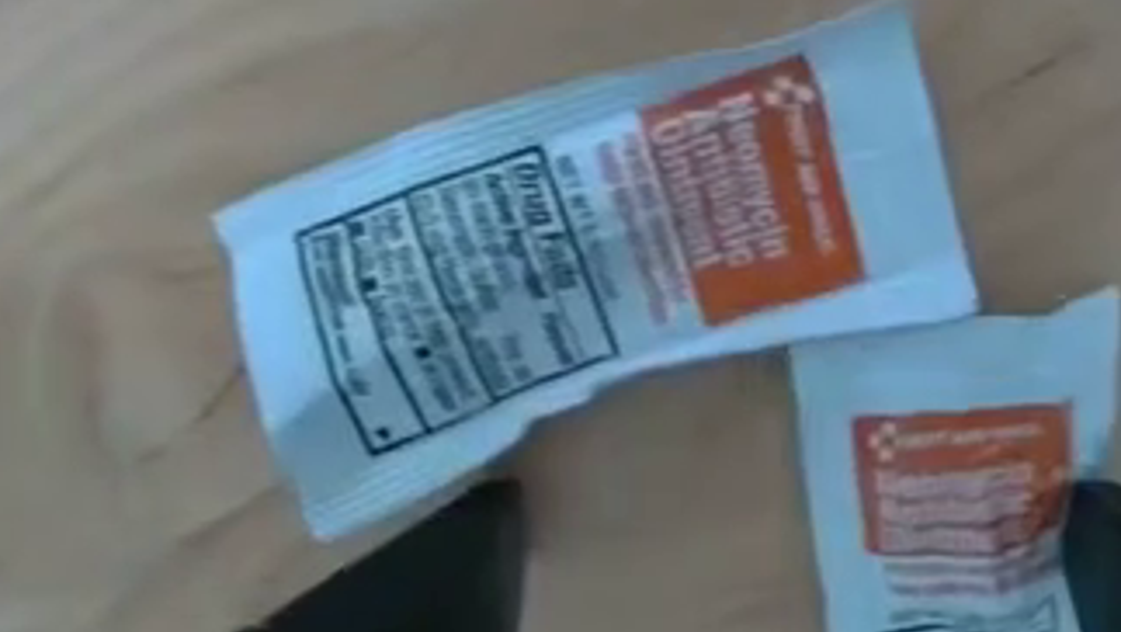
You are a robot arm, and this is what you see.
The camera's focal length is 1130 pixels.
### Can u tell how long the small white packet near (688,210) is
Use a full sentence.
The physical length of the small white packet near (688,210) comes to roughly 63mm.

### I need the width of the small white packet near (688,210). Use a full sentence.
The real width of the small white packet near (688,210) is roughly 25mm.

